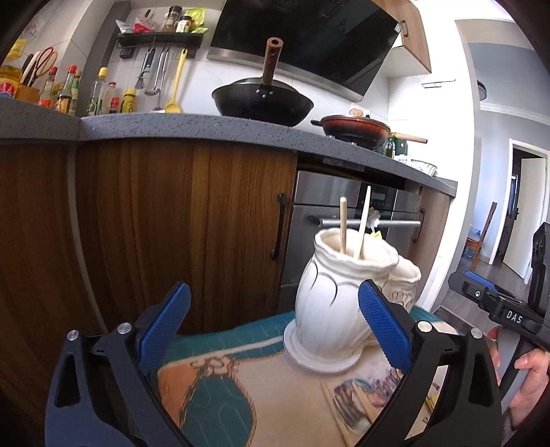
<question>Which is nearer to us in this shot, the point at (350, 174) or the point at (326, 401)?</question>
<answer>The point at (326, 401).</answer>
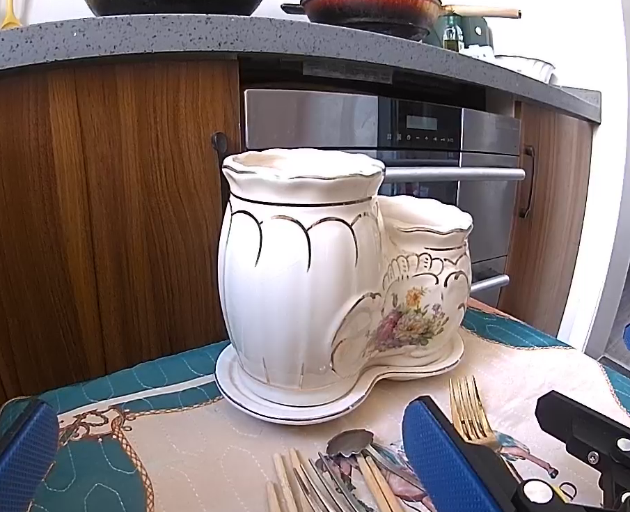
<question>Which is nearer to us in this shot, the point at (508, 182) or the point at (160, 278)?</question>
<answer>The point at (160, 278).</answer>
